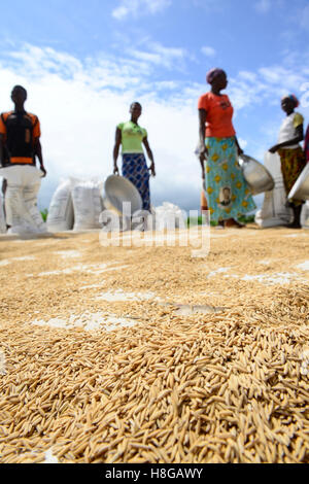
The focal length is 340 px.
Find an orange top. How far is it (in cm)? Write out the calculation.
Pixel: (217, 115)
Opposite edges: (210, 93), (225, 137)
Size in pixels = √((225 - 210)² + (137 - 93)²) = 46 px
True size ≈ 47.5 cm
Distance = focal length × true size / size in pixels = 340 × 47.5 / 46 = 351.1 cm
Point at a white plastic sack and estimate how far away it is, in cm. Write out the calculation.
Pixel: (274, 197)
Opposite edges: (274, 153), (274, 226)
Size in pixels = 226 - 153 = 73 px
True size ≈ 81.9 cm
Distance = focal length × true size / size in pixels = 340 × 81.9 / 73 = 381.5 cm
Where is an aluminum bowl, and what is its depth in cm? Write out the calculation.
Pixel: (255, 175)
Opposite edges: (240, 154), (268, 191)
Size in pixels = √((268 - 240)² + (191 - 154)²) = 46 px
True size ≈ 47.6 cm
Distance = focal length × true size / size in pixels = 340 × 47.6 / 46 = 351.8 cm
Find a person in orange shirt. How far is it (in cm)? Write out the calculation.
Pixel: (220, 157)
Opposite edges: (212, 70), (231, 225)
Size in pixels = √((231 - 212)² + (225 - 70)²) = 156 px
True size ≈ 164.1 cm
Distance = focal length × true size / size in pixels = 340 × 164.1 / 156 = 357.7 cm
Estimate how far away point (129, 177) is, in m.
4.546
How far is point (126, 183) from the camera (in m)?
4.540
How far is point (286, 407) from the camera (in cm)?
107.4
